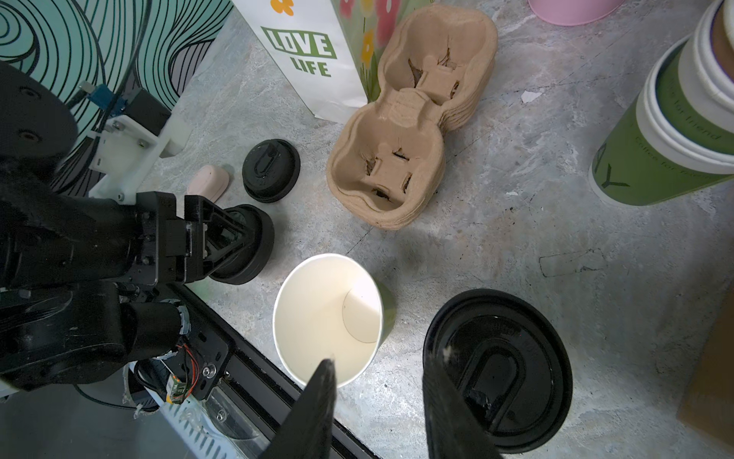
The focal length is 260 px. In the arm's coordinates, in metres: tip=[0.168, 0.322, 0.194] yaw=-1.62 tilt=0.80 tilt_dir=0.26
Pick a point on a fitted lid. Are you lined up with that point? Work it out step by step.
Fitted lid: at (495, 343)
Going straight down, the gripper lands at: (374, 373)
Gap right in the picture ≈ 0.052 m
Gap up in the picture ≈ 0.002 m
Picture right, in the arm's axes = (cos(yaw), sin(yaw)) = (cos(-1.62), sin(-1.62)) = (-0.049, -0.999)
Picture up, in the arm's axes = (-sin(yaw), cos(yaw)) = (0.999, -0.049)
Move = gap right * picture right + gap up * picture up = 0.052 * (-0.049, -0.999) + 0.002 * (0.999, -0.049) = (-0.001, -0.052) m
Goal = tip + move = (0.168, 0.322) + (-0.001, -0.052) = (0.167, 0.270) m
Distance to move = sqrt((-0.001)^2 + (-0.052)^2) = 0.052 m
Lined up (within 0.02 m)? 0.052 >= 0.02, so no
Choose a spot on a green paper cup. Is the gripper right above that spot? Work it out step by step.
Green paper cup: at (648, 165)
Going straight down, the gripper lands at: (374, 373)
Gap right in the picture ≈ 0.166 m
Gap up in the picture ≈ 0.109 m
Picture right, in the arm's axes = (cos(yaw), sin(yaw)) = (cos(-1.62), sin(-1.62)) = (-0.049, -0.999)
Picture up, in the arm's axes = (-sin(yaw), cos(yaw)) = (0.999, -0.049)
Move = gap right * picture right + gap up * picture up = 0.166 * (-0.049, -0.999) + 0.109 * (0.999, -0.049) = (0.101, -0.171) m
Goal = tip + move = (0.168, 0.322) + (0.101, -0.171) = (0.269, 0.151) m
Distance to move = sqrt(0.101^2 + (-0.171)^2) = 0.199 m
Lined up (within 0.02 m)? 0.199 >= 0.02, so no
